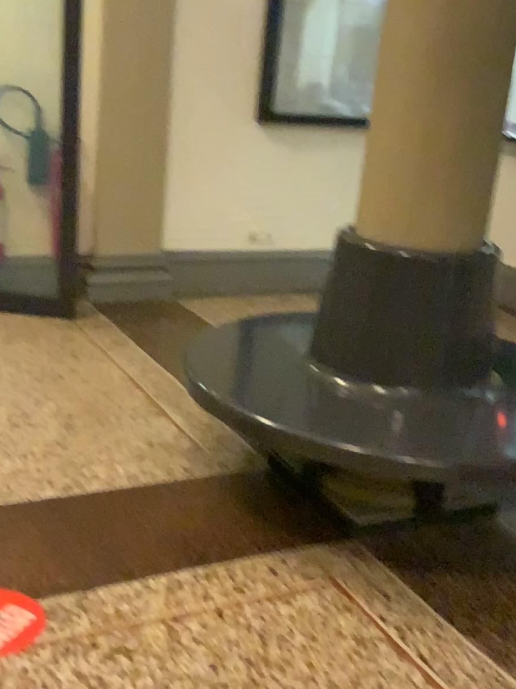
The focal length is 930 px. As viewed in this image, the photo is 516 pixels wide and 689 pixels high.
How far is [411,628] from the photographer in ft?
7.83

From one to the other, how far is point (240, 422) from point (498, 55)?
1.22 metres

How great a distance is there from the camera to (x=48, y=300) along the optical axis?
476 cm

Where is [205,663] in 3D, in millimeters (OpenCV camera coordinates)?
(-122, 748, 2163)

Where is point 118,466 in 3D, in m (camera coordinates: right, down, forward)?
(-0.47, 0.41, 3.13)

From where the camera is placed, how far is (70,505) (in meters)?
2.84

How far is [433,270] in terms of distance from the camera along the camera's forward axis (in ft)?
8.82

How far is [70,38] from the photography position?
433 cm

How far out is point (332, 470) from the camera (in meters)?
2.99

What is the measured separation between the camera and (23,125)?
15.6 ft

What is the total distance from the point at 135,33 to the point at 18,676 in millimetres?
3731

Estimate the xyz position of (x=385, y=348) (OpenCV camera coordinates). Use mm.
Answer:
(372, 12, 2734)

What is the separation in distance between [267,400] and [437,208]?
0.73 metres

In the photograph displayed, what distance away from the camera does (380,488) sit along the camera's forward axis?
2936 mm

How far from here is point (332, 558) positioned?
2.68m
